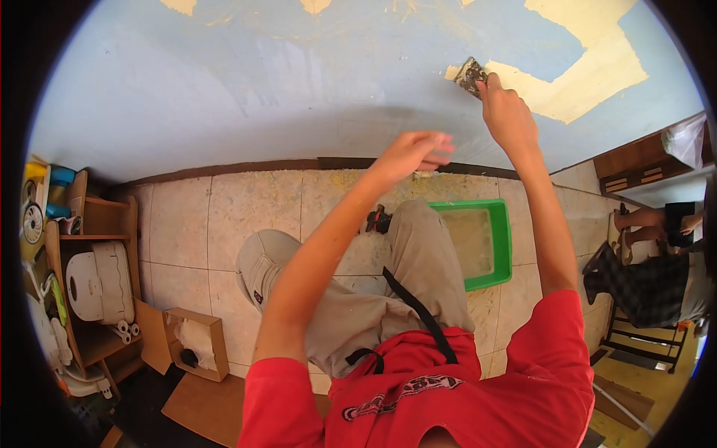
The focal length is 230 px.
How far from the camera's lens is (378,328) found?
1.526 ft

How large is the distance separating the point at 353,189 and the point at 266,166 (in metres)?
0.568

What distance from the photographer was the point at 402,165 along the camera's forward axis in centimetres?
32.4

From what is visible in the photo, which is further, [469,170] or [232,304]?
[469,170]

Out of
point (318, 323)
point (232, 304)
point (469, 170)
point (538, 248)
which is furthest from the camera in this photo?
point (469, 170)

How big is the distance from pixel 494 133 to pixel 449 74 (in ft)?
0.436

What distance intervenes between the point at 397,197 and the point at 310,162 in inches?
13.13

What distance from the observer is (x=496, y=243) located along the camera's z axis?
2.604 ft

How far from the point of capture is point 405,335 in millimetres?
426

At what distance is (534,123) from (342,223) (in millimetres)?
329

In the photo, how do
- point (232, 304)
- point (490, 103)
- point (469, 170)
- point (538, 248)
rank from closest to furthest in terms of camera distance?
point (490, 103) < point (538, 248) < point (232, 304) < point (469, 170)

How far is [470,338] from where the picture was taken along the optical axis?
0.447 metres

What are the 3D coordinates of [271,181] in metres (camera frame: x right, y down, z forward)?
(-0.370, -0.162, 0.783)

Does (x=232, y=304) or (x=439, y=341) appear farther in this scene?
(x=232, y=304)

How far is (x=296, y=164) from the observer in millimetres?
745

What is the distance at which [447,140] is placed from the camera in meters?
0.370

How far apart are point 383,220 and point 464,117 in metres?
0.426

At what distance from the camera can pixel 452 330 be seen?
0.430 m

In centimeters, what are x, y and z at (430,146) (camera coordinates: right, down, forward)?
(9.0, -12.2, 32.9)

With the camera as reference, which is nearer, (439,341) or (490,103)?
(490,103)

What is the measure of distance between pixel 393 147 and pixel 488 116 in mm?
156

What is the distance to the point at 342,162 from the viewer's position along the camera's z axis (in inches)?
29.76

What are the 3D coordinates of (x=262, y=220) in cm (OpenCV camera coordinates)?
(-39.2, -1.7, 76.2)
